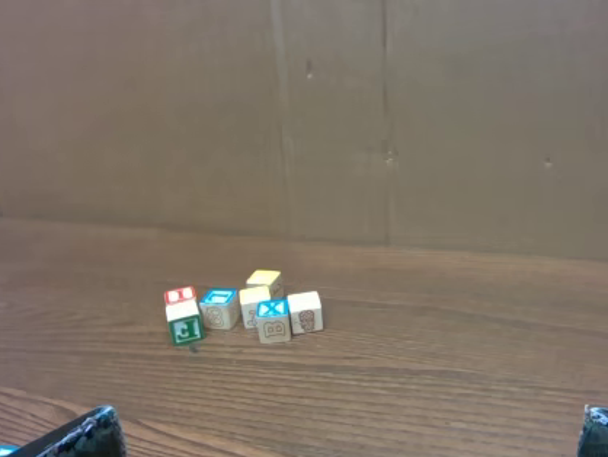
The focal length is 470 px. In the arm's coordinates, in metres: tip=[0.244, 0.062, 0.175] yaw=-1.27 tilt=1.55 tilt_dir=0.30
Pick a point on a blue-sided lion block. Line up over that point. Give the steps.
Blue-sided lion block: pixel (272, 313)
Spot straight below the gripper: below the picture
Offset right in the picture: about -0.080 m
Offset up in the picture: about 0.313 m
Picture right, in the arm's axes = (cos(yaw), sin(yaw)) = (cos(-1.27), sin(-1.27)) = (0.296, -0.955)
Picture up, in the arm's axes = (-sin(yaw), cos(yaw)) = (0.955, 0.296)
Move = offset right * picture right + offset up * picture up = -0.080 * (0.296, -0.955) + 0.313 * (0.955, 0.296) = (0.275, 0.169) m
New position = tip + move = (0.244, 0.062) + (0.275, 0.169) = (0.519, 0.231) m
Length of the move = sqrt(0.275^2 + 0.169^2) = 0.323 m
Lined up already (within 0.02 m)? 0.323 >= 0.02, so no
